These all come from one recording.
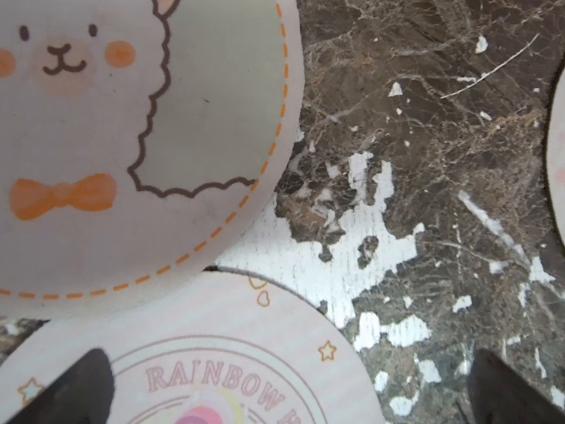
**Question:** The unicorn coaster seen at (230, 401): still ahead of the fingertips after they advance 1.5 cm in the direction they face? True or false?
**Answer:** True.

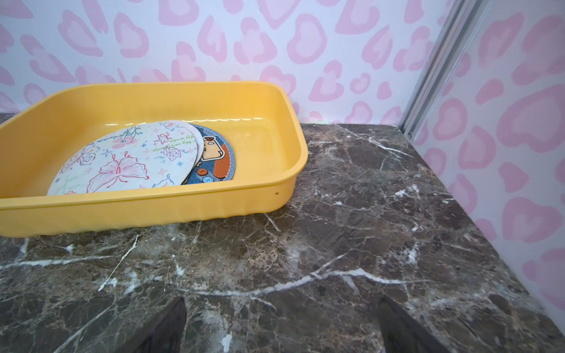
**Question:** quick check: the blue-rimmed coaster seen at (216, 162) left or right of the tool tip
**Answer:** Left.

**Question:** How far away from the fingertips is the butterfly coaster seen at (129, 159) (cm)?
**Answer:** Approx. 28.3 cm.

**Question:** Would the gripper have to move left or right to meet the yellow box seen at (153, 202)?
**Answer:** Left.

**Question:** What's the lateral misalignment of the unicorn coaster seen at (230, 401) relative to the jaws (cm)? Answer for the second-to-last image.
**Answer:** Left by 2.6 cm.

